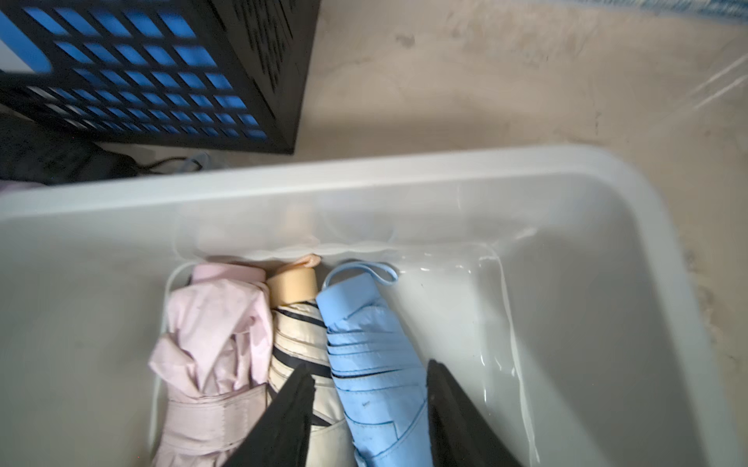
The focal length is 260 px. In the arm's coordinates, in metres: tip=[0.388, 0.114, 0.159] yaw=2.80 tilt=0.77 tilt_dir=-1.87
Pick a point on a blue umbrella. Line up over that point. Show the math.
Blue umbrella: at (373, 356)
Spot straight below the gripper: (376, 352)
Error right in the picture ≈ -0.001 m
Error up in the picture ≈ -0.003 m
Picture right, in the arm's axes = (cos(yaw), sin(yaw)) = (cos(2.80), sin(2.80)) = (-0.942, 0.335)
Picture up, in the arm's axes = (-sin(yaw), cos(yaw)) = (-0.335, -0.942)
Move = error right × picture right + error up × picture up = -0.001 × (-0.942, 0.335) + (-0.003) × (-0.335, -0.942) = (0.002, 0.002) m
Target = tip + move = (0.388, 0.114) + (0.002, 0.002) = (0.390, 0.116) m
Distance to move = √(0.002² + 0.002²) = 0.003 m
Already lined up (within 0.02 m)? 0.003 < 0.02, so yes
